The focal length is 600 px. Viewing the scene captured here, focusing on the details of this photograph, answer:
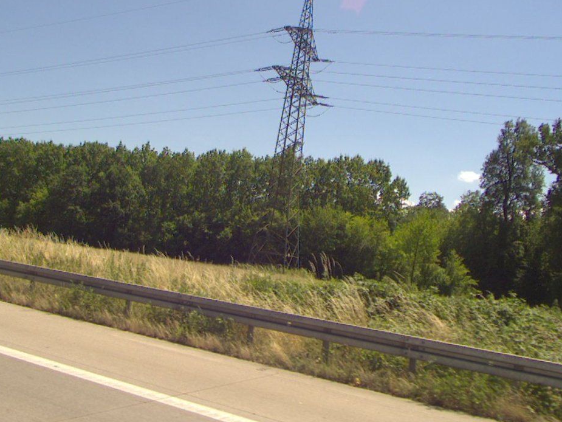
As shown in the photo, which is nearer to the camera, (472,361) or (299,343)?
(472,361)

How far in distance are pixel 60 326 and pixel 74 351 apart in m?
2.03

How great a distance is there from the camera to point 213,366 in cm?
799

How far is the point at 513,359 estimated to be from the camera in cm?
806

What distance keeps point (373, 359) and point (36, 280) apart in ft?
23.7

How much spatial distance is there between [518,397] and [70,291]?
831 cm

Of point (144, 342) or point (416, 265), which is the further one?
point (416, 265)

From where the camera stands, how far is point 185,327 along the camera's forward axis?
10046 millimetres

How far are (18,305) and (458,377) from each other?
808 centimetres

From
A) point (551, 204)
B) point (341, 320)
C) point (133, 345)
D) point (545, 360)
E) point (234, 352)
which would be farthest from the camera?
point (551, 204)

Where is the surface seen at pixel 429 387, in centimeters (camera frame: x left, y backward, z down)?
(-196, -811, 228)

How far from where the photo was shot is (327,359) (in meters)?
8.86

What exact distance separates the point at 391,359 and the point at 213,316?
305 cm

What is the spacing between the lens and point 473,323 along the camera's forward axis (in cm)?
1107

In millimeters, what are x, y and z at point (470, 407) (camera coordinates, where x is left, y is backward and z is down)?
(-2391, -7746, 2411)

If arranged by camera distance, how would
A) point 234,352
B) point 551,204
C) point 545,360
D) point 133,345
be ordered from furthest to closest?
point 551,204, point 234,352, point 133,345, point 545,360

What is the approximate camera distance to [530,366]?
8.02 metres

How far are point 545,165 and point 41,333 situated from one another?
84113 millimetres

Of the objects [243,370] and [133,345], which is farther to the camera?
[133,345]

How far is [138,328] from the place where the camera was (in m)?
10.2

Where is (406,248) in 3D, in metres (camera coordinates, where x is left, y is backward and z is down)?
(-16.26, -80.84, 4.81)

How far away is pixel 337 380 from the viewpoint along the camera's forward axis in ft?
27.9

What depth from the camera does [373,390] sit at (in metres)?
8.18
